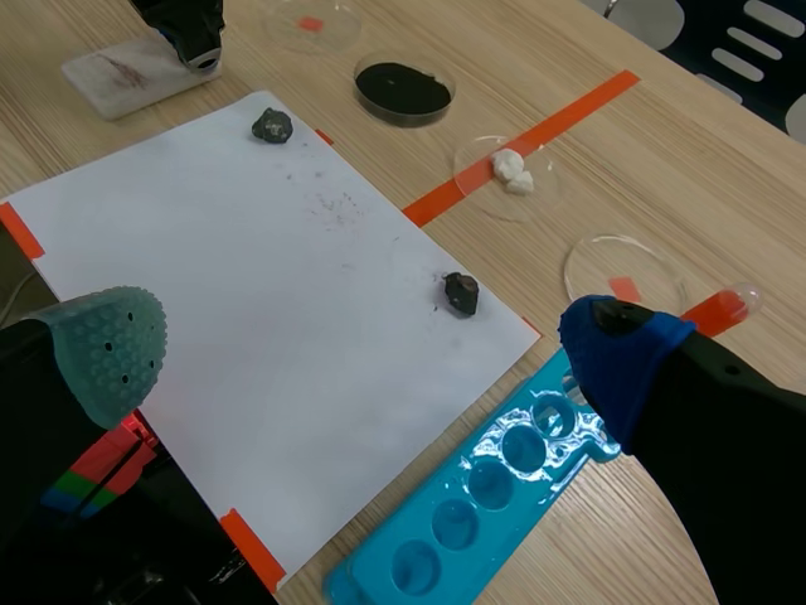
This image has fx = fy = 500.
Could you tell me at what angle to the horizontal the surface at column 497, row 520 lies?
9 deg
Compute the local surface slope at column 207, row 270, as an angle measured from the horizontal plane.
0 deg
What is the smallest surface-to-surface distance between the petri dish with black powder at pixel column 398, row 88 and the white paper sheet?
6 cm
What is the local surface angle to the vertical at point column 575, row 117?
90 deg
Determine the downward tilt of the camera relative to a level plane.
59 deg
